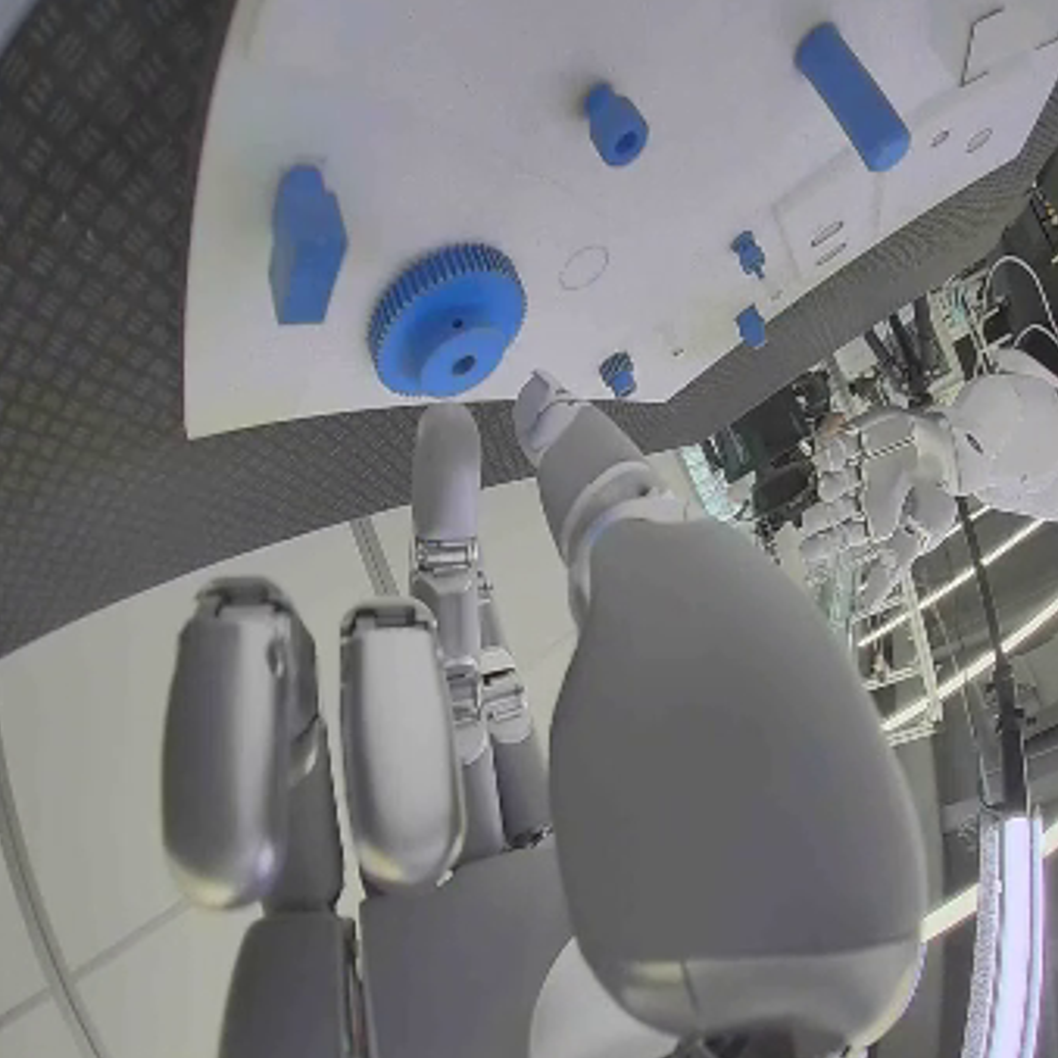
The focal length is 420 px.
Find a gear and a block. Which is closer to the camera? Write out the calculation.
Gear: pixel (441, 316), depth ~ 12.4 cm
Block: pixel (313, 235), depth ~ 6.4 cm
Depths: 6.4 < 12.4
Closer to the camera: block
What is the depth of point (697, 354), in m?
0.33
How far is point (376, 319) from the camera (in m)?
0.12
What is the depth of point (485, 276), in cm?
12.2
